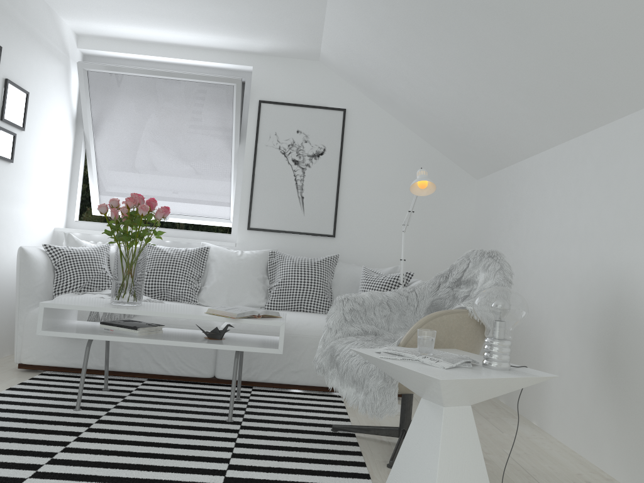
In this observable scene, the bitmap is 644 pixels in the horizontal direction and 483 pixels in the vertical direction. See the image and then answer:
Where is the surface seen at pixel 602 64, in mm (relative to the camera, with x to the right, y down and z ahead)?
(1195, -755, 2378)

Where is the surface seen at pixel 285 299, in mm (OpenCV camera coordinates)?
(-260, 406, 3940)

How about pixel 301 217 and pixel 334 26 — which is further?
pixel 301 217

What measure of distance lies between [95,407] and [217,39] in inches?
114

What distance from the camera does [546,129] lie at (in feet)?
10.4

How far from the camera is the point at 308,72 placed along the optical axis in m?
4.63

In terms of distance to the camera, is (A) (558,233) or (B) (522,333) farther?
(B) (522,333)

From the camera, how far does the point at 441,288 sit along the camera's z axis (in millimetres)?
2903

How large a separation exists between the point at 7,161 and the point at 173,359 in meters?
1.68

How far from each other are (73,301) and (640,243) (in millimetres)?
2719

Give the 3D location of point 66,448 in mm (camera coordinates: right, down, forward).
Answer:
(-1018, 825, 2227)

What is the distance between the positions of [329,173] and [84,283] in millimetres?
2045

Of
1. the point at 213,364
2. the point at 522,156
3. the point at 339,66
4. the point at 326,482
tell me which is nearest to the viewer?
the point at 326,482

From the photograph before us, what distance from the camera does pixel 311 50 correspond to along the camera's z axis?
4416mm

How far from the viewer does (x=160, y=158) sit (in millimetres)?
4798

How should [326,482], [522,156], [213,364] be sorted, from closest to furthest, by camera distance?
1. [326,482]
2. [213,364]
3. [522,156]

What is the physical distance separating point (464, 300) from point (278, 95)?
8.52ft

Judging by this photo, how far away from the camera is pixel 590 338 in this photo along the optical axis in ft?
8.91

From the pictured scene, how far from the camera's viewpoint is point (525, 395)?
3.39 meters

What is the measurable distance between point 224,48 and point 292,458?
3.38 metres

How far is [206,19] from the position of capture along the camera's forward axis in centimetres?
399

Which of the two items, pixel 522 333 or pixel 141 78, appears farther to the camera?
pixel 141 78

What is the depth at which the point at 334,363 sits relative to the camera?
8.61ft
